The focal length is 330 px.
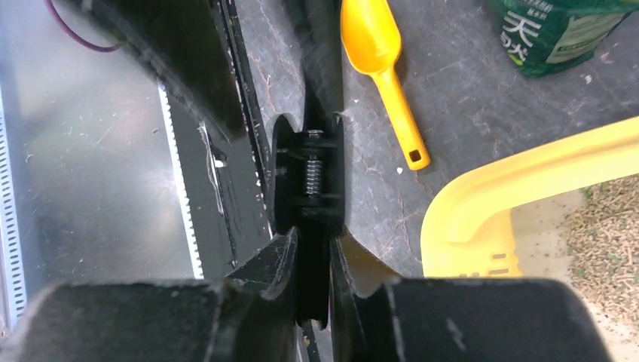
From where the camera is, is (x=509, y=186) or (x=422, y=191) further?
(x=422, y=191)

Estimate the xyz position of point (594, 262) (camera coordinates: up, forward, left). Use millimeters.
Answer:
(-76, 304, -261)

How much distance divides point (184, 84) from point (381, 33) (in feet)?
1.011

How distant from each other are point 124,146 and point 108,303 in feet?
1.780

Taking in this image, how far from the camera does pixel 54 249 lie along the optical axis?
52.8 centimetres

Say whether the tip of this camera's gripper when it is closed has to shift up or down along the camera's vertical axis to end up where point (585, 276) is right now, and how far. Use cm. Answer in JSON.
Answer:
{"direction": "down", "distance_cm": 7.3}

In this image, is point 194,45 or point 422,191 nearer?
point 194,45

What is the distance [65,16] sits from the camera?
55.1cm

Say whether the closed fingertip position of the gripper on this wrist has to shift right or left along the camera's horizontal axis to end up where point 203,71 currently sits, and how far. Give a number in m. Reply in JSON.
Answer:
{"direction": "left", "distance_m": 0.030}

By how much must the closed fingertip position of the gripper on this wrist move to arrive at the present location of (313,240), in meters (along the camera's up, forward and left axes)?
(-0.004, -0.027, 0.000)

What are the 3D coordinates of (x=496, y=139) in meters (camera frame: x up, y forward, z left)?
(0.045, 0.344, -0.190)

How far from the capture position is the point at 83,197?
515 millimetres

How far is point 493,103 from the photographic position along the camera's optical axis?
0.347 meters

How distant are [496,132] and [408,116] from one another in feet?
0.317

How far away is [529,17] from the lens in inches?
10.52

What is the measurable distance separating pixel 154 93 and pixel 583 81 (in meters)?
0.537

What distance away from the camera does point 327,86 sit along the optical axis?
86mm

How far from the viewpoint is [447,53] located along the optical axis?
36.4 cm

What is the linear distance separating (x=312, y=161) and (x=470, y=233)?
18.6 cm

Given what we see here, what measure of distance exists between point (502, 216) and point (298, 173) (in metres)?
0.206

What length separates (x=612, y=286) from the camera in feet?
0.975

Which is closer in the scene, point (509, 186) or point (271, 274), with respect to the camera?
point (271, 274)

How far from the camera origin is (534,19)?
0.870 feet

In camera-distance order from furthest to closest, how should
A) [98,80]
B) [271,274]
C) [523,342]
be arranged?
[98,80]
[271,274]
[523,342]

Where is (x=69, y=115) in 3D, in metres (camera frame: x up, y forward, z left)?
(0.111, 0.535, 0.414)

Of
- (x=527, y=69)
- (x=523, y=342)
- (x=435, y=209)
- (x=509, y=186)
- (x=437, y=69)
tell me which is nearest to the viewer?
(x=523, y=342)

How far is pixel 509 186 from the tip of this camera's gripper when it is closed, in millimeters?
178
